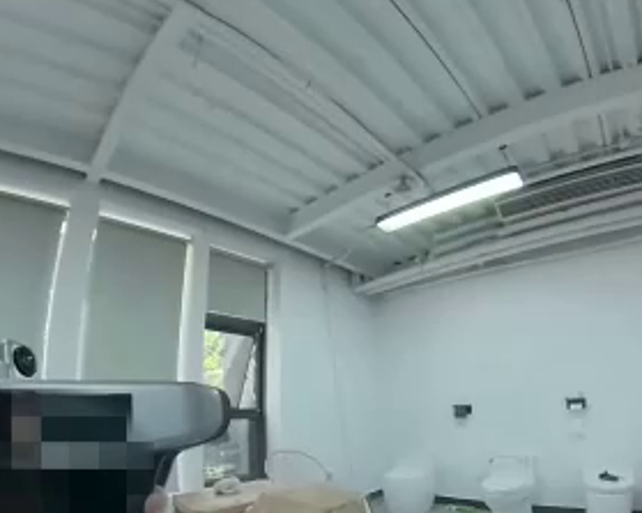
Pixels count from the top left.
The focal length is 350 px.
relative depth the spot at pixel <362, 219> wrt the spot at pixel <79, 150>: 3.7 feet
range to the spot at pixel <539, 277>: 9.8 feet
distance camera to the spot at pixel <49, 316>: 6.5 feet
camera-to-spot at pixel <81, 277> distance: 7.2 feet
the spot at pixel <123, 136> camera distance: 7.5 feet
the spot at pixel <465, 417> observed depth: 9.9 feet
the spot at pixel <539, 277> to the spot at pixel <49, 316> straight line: 13.1 feet
